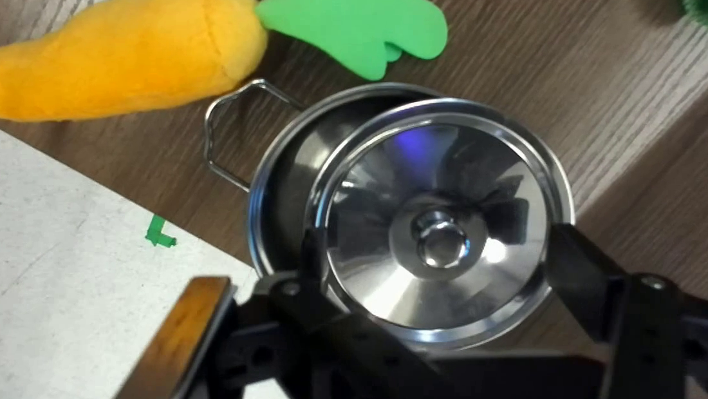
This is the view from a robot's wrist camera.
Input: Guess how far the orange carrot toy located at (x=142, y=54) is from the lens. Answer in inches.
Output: Around 5.5 in.
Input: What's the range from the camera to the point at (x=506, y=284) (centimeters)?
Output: The depth is 17.6 cm.
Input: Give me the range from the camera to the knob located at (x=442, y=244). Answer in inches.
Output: It's about 6.6 in away.
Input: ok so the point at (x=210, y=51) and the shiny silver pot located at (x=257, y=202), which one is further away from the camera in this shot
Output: The shiny silver pot located at (x=257, y=202) sits farther back.
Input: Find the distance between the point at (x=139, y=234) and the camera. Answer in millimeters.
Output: 900 mm, roughly.
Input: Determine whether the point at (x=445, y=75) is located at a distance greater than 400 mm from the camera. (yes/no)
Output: No.
